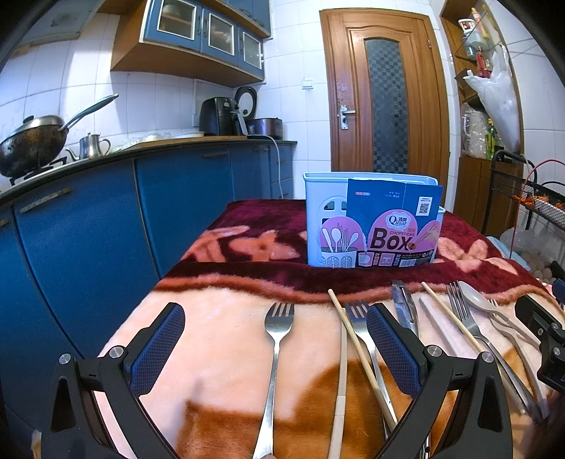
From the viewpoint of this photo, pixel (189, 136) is 914 millimetres away.
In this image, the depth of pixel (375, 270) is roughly 242 millimetres.
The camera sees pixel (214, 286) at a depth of 231 millimetres.
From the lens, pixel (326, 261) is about 261 millimetres away.
